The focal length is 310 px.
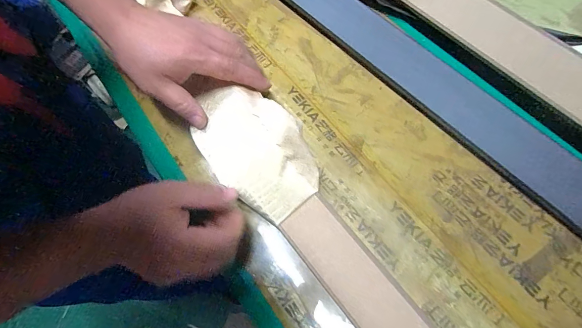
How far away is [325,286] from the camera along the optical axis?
313 millimetres

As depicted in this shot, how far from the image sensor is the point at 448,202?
13.83 inches

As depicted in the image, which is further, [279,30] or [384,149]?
[279,30]

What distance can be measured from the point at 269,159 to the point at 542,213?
0.31 m

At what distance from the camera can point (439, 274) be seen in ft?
1.06

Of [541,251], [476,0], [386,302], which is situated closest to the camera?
[386,302]

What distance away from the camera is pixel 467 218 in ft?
1.13

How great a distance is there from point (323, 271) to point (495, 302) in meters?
0.18

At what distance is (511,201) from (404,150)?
128 mm

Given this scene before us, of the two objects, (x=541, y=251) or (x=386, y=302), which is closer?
(x=386, y=302)

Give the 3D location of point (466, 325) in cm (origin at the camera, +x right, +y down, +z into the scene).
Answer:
(17.5, 16.1, 30.7)

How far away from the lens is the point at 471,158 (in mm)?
366

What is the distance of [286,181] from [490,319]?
24.6cm

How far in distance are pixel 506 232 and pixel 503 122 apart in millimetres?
122

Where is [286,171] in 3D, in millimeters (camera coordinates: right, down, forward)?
(-5, 8, 321)

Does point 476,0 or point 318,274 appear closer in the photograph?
point 318,274

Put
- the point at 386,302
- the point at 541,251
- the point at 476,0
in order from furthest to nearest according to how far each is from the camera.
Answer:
the point at 476,0, the point at 541,251, the point at 386,302

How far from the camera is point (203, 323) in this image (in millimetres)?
1060

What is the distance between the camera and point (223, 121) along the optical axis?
340 mm

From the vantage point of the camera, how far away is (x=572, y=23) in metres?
0.45

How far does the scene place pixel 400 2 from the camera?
0.43 metres

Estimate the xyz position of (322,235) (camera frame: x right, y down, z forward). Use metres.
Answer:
(0.033, 0.075, 0.324)
